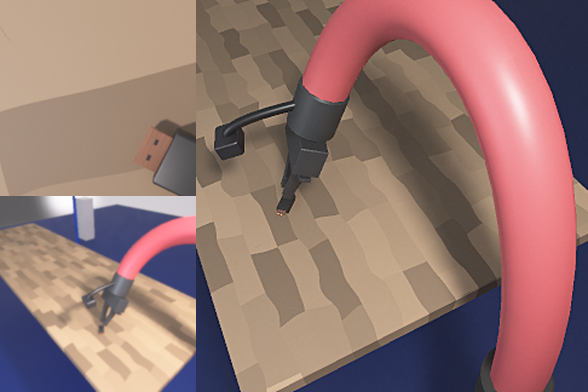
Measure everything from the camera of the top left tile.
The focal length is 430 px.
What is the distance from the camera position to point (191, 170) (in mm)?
144

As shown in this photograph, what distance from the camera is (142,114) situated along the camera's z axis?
6.10 inches

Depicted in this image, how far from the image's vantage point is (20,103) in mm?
163

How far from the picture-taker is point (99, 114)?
15.8 cm

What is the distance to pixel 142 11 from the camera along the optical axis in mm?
151

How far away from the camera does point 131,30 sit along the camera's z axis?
0.152 meters

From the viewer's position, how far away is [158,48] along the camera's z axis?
151 mm

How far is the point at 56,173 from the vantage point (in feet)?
0.536
